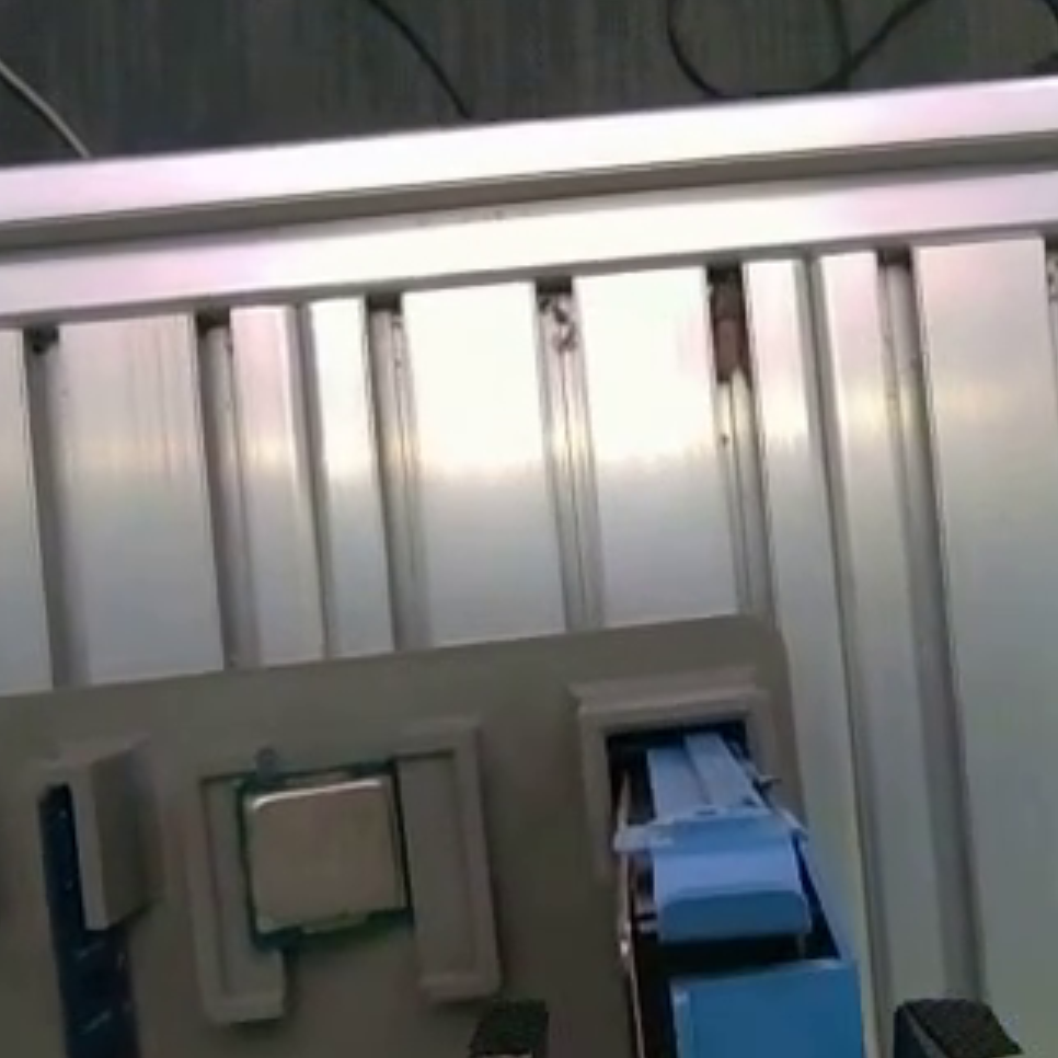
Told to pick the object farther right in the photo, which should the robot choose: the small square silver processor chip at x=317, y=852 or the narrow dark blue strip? The small square silver processor chip
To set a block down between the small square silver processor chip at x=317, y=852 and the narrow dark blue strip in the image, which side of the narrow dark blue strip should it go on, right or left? Right
